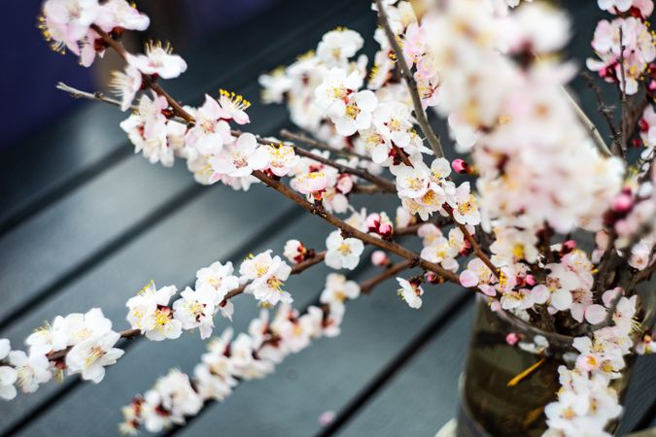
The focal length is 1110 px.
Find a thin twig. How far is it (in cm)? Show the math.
Position in the image: (298, 150)
Endpoints: (59, 85), (395, 184)
Apparent size = √((395 − 59)² + (184 − 85)²) = 350 px
True size ≈ 19.0 cm
Depth = focal length × true size / apparent size = 1110 × 19.0 / 350 = 60.3 cm
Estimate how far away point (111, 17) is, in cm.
50.6
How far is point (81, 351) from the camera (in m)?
0.545
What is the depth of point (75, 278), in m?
0.836
